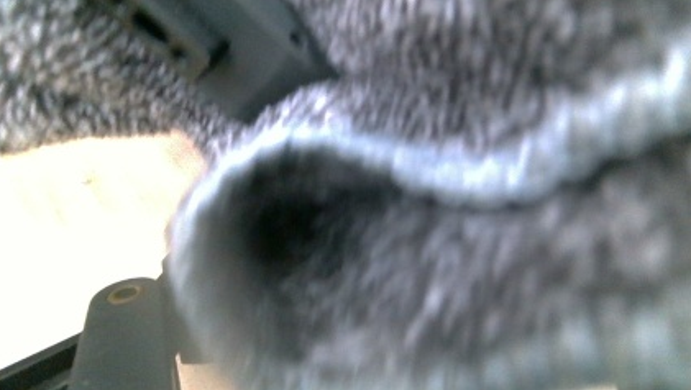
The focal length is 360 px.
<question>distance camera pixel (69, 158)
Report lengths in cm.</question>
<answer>12.5</answer>
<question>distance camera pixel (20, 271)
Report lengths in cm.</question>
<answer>10.4</answer>
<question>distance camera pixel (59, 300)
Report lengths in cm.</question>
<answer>10.0</answer>
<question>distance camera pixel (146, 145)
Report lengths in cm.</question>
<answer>12.8</answer>
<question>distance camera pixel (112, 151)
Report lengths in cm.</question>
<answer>12.7</answer>
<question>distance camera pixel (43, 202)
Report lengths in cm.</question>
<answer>11.6</answer>
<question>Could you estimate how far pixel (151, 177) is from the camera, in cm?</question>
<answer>12.1</answer>
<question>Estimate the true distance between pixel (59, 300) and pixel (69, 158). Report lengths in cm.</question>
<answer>5.3</answer>
